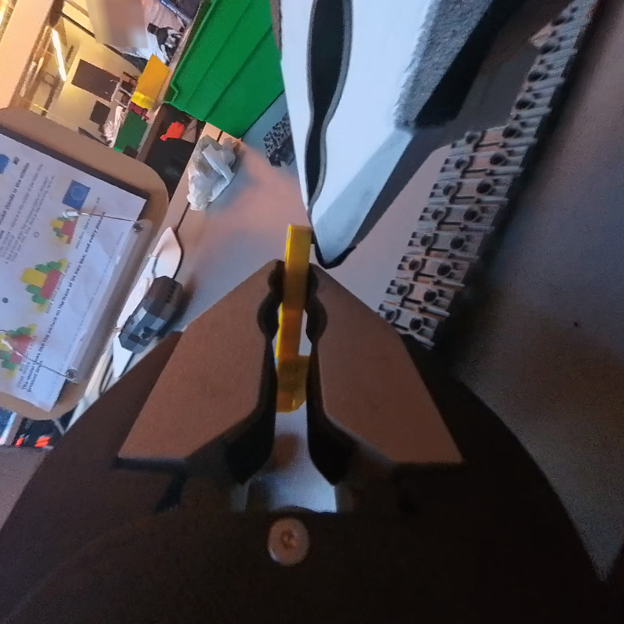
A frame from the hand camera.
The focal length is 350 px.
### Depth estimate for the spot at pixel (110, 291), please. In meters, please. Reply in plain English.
The estimated depth of the spot at pixel (110, 291) from the camera is 0.397m.

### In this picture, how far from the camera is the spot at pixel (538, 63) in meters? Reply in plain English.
The distance from the camera to the spot at pixel (538, 63) comes out to 0.142m.

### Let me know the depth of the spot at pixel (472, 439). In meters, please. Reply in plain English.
The spot at pixel (472, 439) appears at a camera distance of 0.071m.

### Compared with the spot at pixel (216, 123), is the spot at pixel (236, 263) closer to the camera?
Yes.

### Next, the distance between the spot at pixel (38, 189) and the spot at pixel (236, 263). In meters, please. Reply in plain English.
Measured in 3D, the distance from the spot at pixel (38, 189) to the spot at pixel (236, 263) is 0.283m.

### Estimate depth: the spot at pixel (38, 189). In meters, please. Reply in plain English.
The spot at pixel (38, 189) is at a depth of 0.393m.

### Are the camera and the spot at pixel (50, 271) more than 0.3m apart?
Yes.

